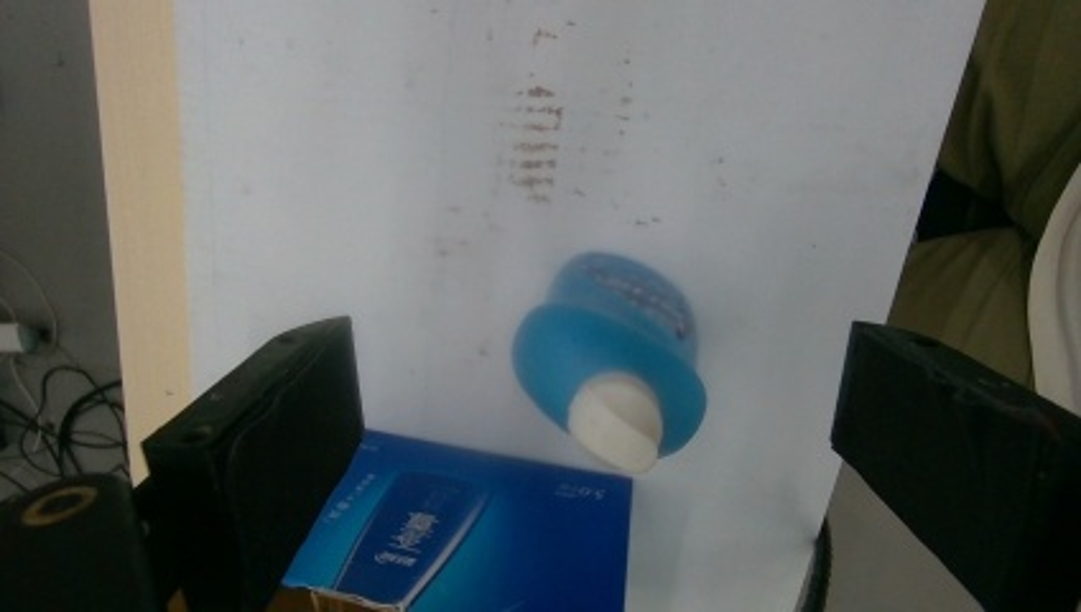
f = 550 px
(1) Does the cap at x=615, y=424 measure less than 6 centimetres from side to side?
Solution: Yes
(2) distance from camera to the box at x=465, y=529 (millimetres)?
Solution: About 333 millimetres
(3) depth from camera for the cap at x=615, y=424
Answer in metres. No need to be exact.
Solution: About 0.19 metres
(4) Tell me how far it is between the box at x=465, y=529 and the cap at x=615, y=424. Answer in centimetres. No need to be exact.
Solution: About 19 centimetres
